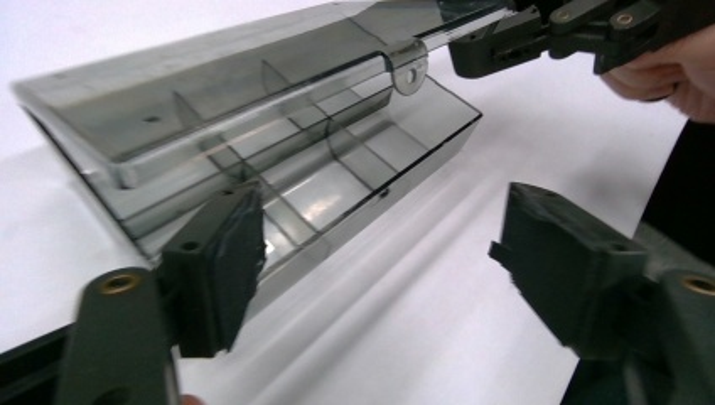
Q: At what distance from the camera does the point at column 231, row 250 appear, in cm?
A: 7.6 centimeters.
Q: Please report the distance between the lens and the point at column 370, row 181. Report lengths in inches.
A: 8.6 inches.
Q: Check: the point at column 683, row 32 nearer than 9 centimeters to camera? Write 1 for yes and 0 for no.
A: 0
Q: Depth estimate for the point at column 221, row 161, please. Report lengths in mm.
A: 184 millimeters.
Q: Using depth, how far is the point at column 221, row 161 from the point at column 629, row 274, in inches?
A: 6.7 inches.
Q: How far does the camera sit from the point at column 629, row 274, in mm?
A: 66 millimeters.
